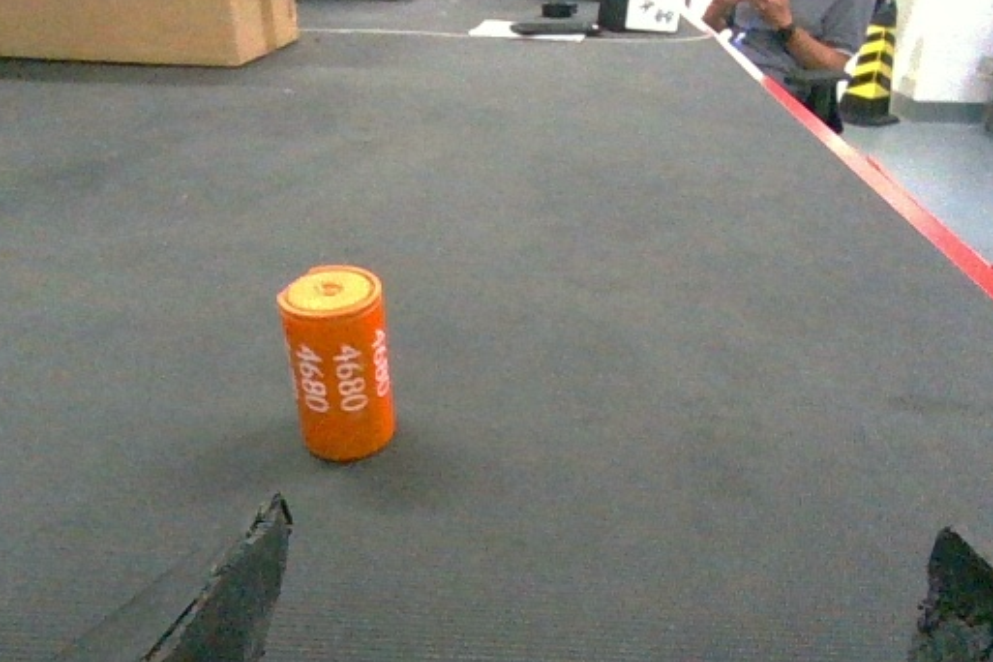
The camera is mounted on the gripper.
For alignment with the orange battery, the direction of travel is left.
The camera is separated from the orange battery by three hundred forty-one millimetres.
